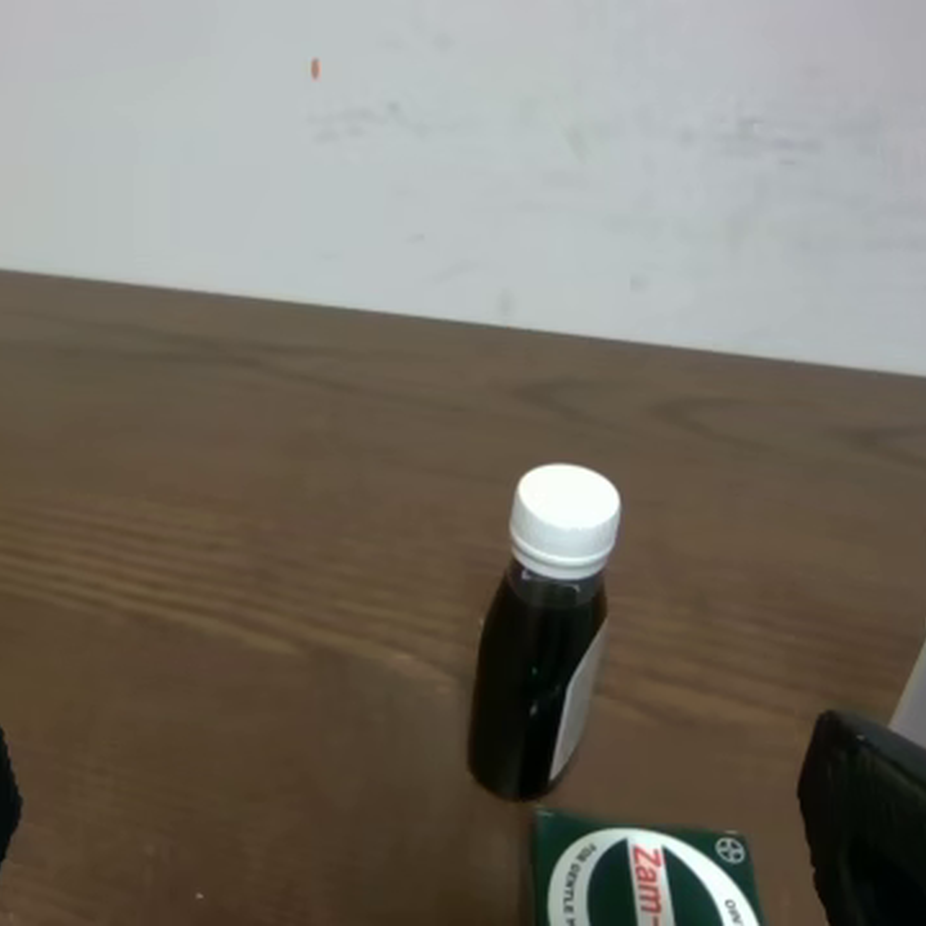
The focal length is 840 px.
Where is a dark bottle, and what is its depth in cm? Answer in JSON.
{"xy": [546, 618], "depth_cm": 24.3}
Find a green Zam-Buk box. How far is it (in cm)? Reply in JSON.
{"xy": [621, 875], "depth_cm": 22.8}
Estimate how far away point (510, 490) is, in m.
0.436
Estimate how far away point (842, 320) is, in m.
0.555
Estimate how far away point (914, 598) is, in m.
0.373
